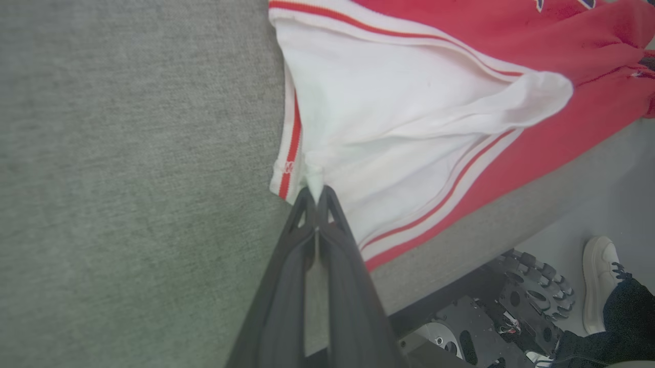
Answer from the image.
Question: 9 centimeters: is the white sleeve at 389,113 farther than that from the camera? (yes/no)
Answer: Yes.

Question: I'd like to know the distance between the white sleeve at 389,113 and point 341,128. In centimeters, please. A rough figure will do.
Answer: 3 centimeters.

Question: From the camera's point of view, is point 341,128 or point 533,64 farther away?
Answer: Point 533,64.

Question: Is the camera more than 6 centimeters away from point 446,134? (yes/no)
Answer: Yes.

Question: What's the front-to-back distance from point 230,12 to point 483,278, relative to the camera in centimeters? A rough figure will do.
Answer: 33 centimeters.

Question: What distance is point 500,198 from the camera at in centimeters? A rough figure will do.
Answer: 16 centimeters.

